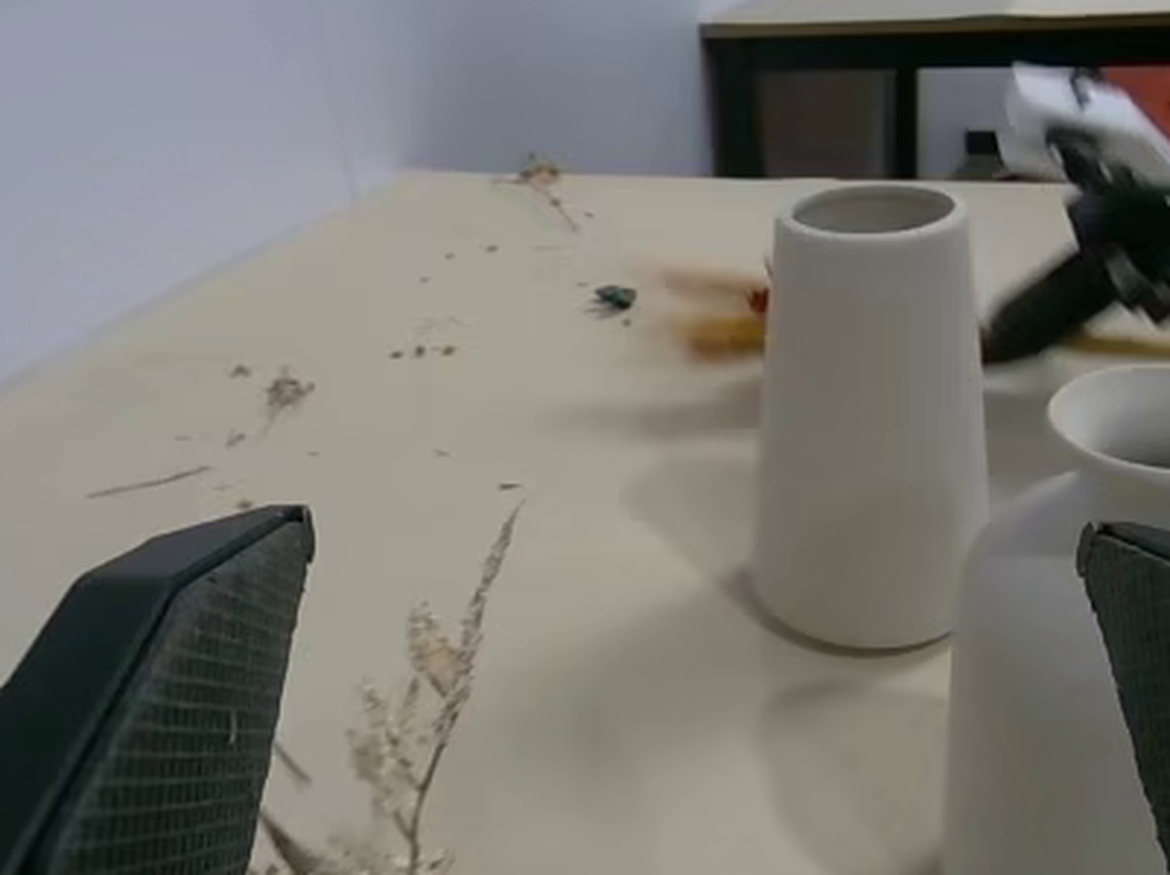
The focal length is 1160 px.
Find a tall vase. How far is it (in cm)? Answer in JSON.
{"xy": [873, 459], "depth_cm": 35.0}
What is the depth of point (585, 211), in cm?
87.6
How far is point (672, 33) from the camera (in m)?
1.208
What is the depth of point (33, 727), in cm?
6.6
